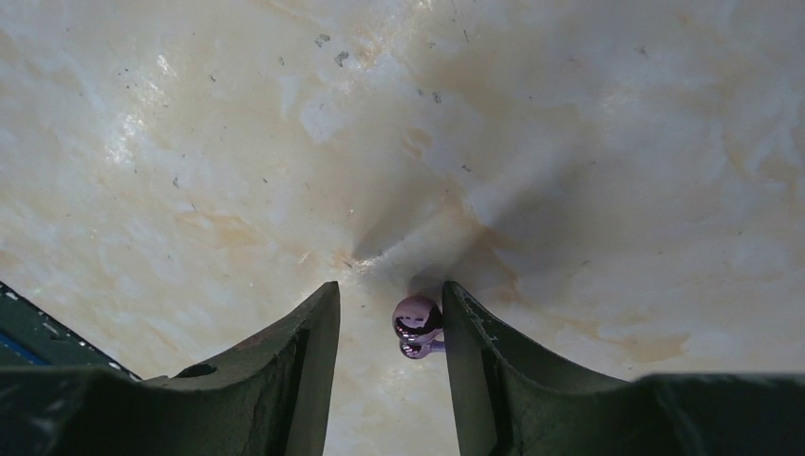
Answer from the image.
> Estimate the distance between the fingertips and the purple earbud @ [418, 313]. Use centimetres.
1.4
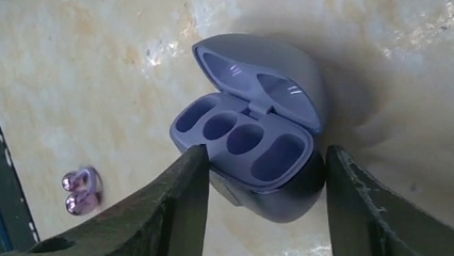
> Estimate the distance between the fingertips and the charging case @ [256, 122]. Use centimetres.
1.2
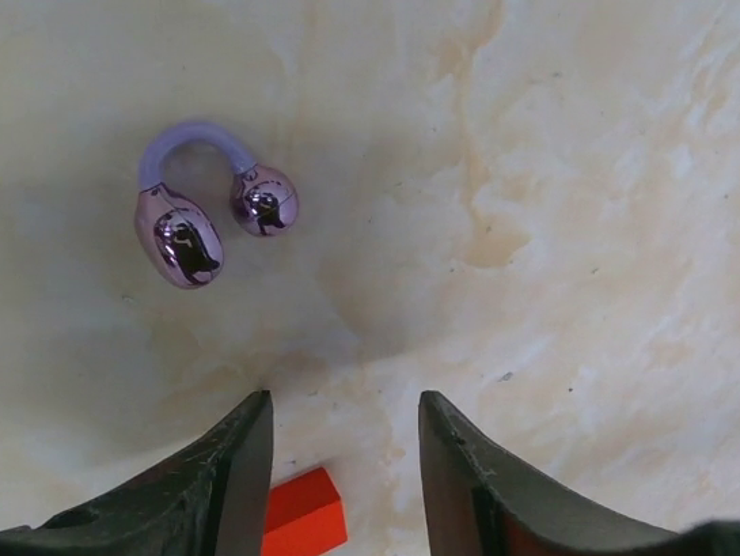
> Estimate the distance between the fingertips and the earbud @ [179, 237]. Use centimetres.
6.7
